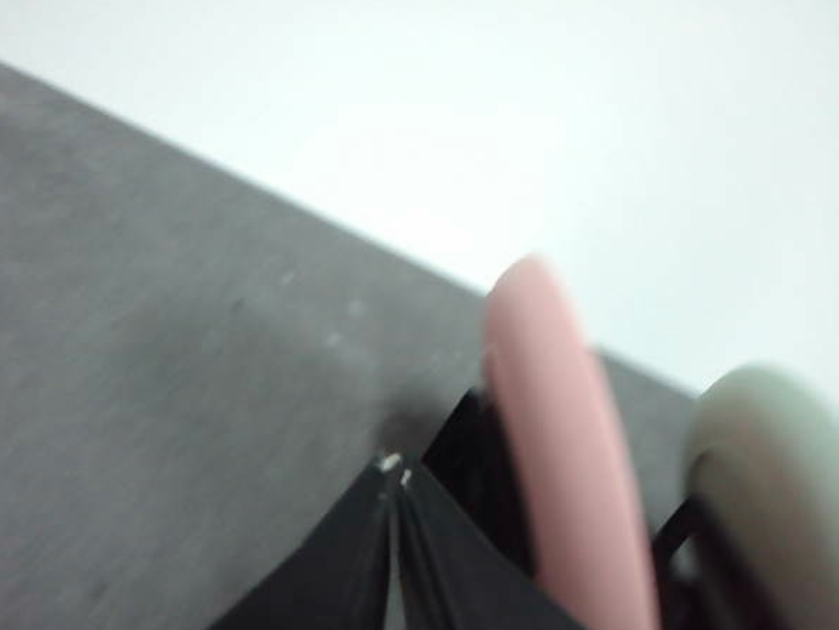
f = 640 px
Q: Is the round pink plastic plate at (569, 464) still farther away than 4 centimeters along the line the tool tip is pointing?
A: Yes
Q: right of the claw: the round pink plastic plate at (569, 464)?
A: Yes
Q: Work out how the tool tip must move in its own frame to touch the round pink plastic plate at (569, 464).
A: Right: 6.0 centimeters, down: 5.5 centimeters and forward: 9.0 centimeters
